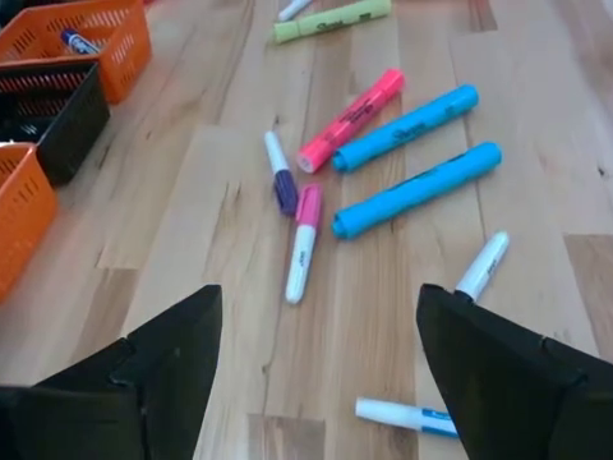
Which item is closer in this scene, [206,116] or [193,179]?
[193,179]

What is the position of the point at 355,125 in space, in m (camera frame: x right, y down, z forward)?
(0.037, -0.079, 0.316)

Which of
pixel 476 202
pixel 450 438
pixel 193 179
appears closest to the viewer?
pixel 450 438

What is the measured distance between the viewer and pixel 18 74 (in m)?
0.37

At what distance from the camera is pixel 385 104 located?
1.126 ft

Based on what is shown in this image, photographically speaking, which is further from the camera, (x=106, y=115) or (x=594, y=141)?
(x=106, y=115)

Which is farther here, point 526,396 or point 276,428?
point 276,428

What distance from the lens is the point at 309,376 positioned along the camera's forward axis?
8.67 inches

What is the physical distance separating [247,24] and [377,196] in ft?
1.00

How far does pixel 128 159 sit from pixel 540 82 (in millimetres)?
343

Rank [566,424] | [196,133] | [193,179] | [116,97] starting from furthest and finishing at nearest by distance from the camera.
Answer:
[116,97] > [196,133] > [193,179] > [566,424]

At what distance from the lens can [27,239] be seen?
28.9 cm

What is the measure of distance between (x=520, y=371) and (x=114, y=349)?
0.07 meters

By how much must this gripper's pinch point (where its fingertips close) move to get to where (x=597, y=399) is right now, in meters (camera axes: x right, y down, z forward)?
(0.035, 0.003, -0.053)

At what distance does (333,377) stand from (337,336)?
23 mm

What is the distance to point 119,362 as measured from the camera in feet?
0.21

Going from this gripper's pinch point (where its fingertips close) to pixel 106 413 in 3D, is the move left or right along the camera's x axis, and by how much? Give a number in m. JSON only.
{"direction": "left", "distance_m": 0.029}

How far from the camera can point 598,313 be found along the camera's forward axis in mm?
220

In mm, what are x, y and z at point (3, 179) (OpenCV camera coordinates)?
(-241, -40, 314)

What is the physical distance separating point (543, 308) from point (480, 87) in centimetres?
19.4

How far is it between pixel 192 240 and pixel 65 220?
11.5cm

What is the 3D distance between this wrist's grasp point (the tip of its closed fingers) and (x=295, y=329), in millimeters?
133

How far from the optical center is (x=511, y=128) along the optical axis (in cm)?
30.8

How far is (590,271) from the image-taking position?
235 millimetres

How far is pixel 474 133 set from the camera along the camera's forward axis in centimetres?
30.9

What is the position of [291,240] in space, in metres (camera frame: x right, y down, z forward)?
(-0.010, 0.007, 0.275)

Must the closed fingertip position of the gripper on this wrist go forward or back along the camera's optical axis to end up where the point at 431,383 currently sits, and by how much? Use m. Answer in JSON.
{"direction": "forward", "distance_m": 0.100}
